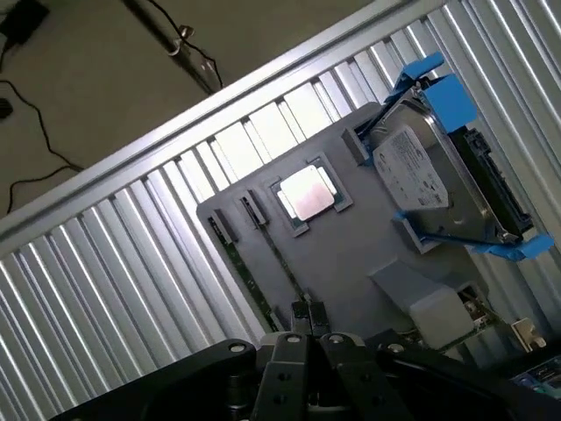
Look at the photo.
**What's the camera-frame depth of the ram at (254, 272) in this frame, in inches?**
Looks like 13.3 in.

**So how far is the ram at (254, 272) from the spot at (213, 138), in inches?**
roughly 5.5 in

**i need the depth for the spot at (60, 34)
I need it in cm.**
It's roughly 120.9 cm from the lens.

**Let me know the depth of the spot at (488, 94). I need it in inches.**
I'd estimate 12.9 in.

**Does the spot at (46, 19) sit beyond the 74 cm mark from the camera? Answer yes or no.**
yes

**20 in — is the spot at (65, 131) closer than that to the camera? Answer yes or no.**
no

